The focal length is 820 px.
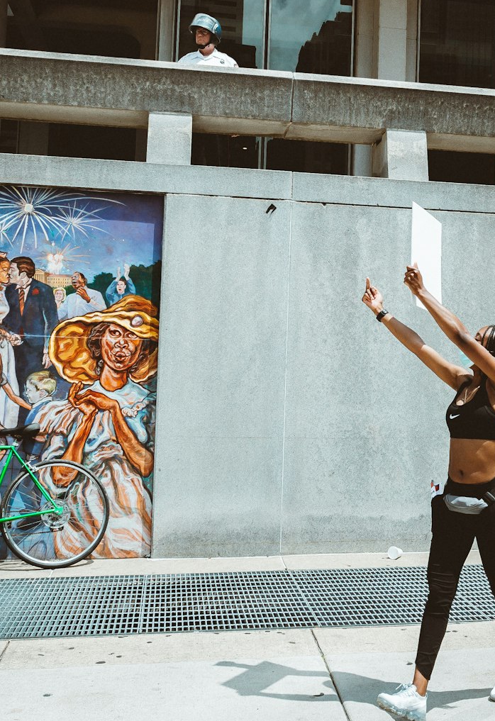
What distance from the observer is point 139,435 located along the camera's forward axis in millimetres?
6762

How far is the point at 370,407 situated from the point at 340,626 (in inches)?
84.6

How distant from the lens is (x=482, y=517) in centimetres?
387

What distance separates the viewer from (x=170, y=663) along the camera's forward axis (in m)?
4.62

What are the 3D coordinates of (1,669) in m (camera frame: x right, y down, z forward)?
(-1.31, 1.65, 4.56)

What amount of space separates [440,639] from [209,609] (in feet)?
6.75

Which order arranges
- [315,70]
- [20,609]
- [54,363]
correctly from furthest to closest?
[315,70]
[54,363]
[20,609]

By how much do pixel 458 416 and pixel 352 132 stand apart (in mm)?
4151

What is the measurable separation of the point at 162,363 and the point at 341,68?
5.98m

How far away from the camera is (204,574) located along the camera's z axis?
628 centimetres

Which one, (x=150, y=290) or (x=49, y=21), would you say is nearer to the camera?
(x=150, y=290)

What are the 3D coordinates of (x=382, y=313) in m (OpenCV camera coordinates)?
(0.68, -0.24, 4.05)

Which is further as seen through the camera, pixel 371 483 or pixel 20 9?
pixel 20 9

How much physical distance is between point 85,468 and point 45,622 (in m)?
1.51

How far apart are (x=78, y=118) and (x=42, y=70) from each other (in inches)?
19.3

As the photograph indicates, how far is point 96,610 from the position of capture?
5.48 meters

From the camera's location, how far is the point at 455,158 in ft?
36.8

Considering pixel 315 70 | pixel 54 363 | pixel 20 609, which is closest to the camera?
pixel 20 609

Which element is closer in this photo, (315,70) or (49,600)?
(49,600)

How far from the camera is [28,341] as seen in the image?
6.70 metres

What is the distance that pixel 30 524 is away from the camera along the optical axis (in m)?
6.58

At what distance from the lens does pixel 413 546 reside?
22.7 ft

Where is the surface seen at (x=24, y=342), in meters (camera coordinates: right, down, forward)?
(-1.80, -0.15, 6.69)
